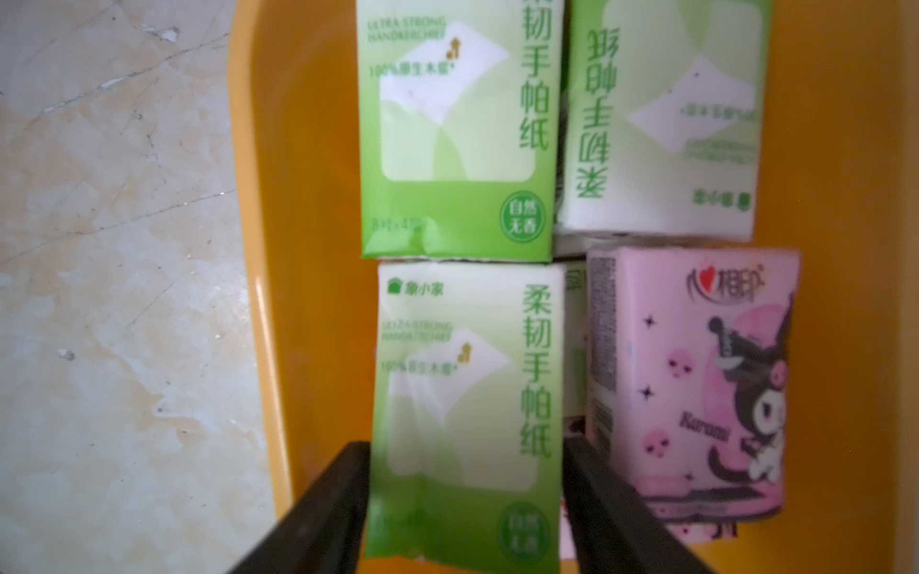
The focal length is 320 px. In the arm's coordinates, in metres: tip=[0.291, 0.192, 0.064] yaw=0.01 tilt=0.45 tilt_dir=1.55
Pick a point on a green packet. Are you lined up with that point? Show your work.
Green packet: at (470, 339)
Where the gripper would land: (462, 467)
Gap right in the picture ~ 0.001 m
Gap up in the picture ~ 0.037 m
Picture right, in the arm's axes = (cos(yaw), sin(yaw)) = (cos(0.01), sin(0.01)) = (1.000, 0.010)
Picture up, in the arm's axes = (-sin(yaw), cos(yaw)) = (-0.010, 1.000)
Move = gap right * picture right + gap up * picture up = 0.001 * (1.000, 0.010) + 0.037 * (-0.010, 1.000) = (0.001, 0.037) m
Goal = tip + move = (0.291, 0.192) + (0.001, 0.037) = (0.292, 0.229) m
Length of the move = sqrt(0.001**2 + 0.037**2) = 0.037 m
Lined up (within 0.02 m)? 0.037 >= 0.02, so no
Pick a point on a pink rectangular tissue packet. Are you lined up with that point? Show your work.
Pink rectangular tissue packet: at (690, 312)
Where the gripper would land: (462, 467)
Gap right in the picture ~ 0.060 m
Gap up in the picture ~ 0.044 m
Picture right, in the arm's axes = (cos(yaw), sin(yaw)) = (cos(0.01), sin(0.01)) = (1.000, 0.010)
Picture up, in the arm's axes = (-sin(yaw), cos(yaw)) = (-0.010, 1.000)
Move = gap right * picture right + gap up * picture up = 0.060 * (1.000, 0.010) + 0.044 * (-0.010, 1.000) = (0.060, 0.045) m
Goal = tip + move = (0.291, 0.192) + (0.060, 0.045) = (0.351, 0.237) m
Length of the move = sqrt(0.060**2 + 0.045**2) = 0.075 m
Lined up (within 0.02 m)? 0.075 >= 0.02, so no
